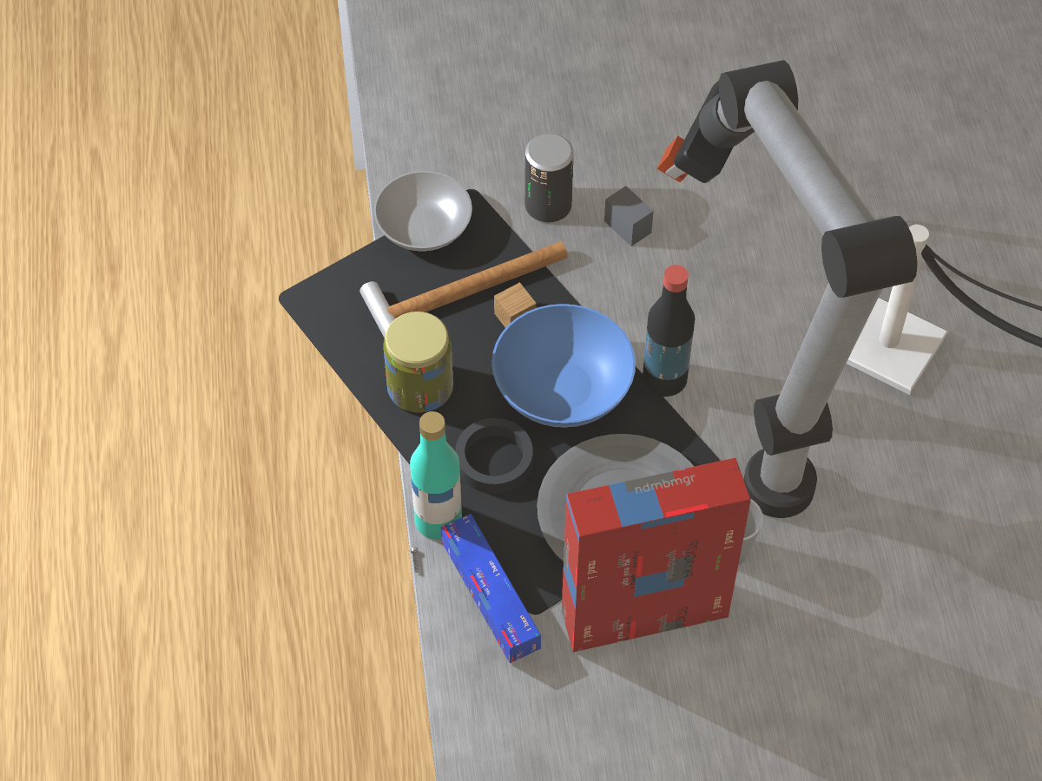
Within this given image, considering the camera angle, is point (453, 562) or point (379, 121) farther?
point (379, 121)

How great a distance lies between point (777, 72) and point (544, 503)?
613 mm

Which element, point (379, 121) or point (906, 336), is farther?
point (379, 121)

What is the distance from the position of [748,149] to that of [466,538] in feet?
2.534

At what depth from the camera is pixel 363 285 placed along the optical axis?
108.51 inches

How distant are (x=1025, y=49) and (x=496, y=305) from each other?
928mm

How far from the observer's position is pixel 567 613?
8.088 feet

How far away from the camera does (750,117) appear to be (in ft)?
7.807

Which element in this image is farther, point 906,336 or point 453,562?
point 906,336

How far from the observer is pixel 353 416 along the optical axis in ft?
12.014

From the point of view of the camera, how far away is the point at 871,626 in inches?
98.66

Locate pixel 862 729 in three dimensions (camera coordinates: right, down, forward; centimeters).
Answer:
(40.9, 40.6, 243.1)

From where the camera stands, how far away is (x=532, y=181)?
2.783 meters

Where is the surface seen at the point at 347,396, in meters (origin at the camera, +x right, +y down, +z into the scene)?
(-0.314, 0.010, 3.685)

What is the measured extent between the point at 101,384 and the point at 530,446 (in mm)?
1333

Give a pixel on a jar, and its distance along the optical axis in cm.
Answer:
(418, 362), 257.5 cm

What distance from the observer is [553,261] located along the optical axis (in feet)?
9.163

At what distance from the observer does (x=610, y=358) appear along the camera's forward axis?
2695 millimetres
